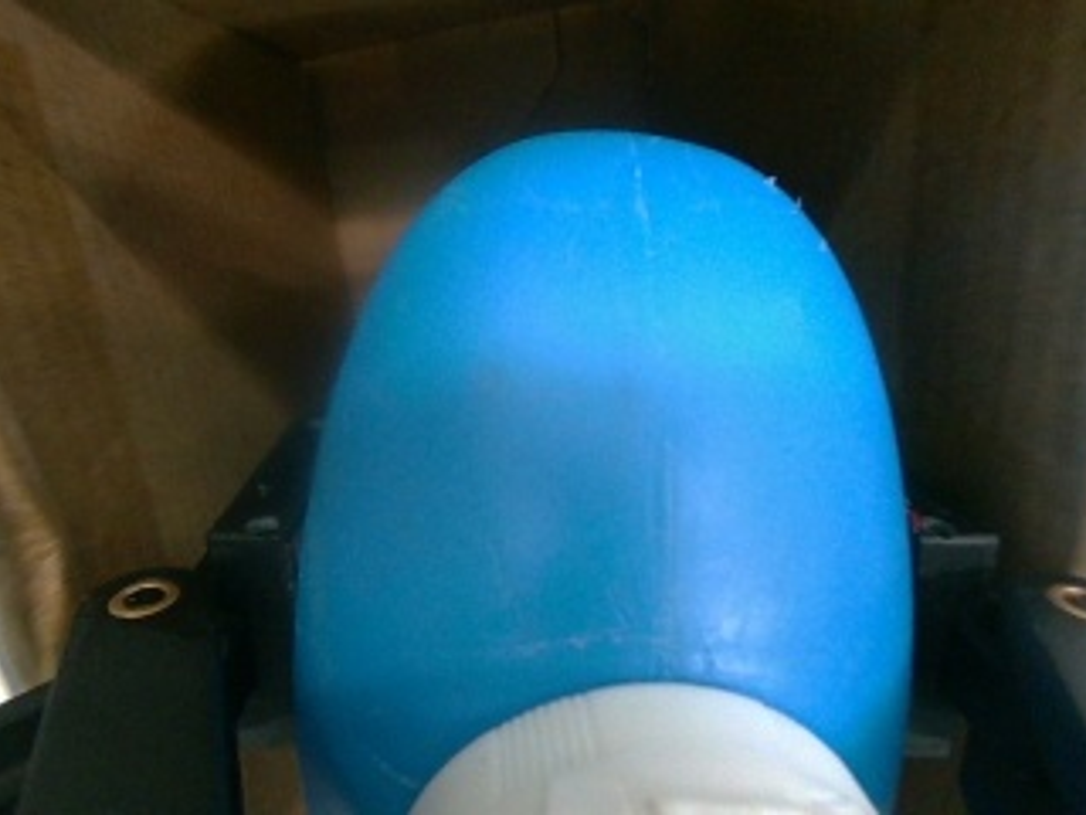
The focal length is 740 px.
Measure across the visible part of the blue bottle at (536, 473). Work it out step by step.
Physical span ~ 5.9 cm
Opposite edges: (313, 473), (901, 473)
Apparent span = 901 - 313 = 588 px
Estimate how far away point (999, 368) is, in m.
0.080
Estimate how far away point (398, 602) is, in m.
0.066
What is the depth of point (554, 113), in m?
0.210
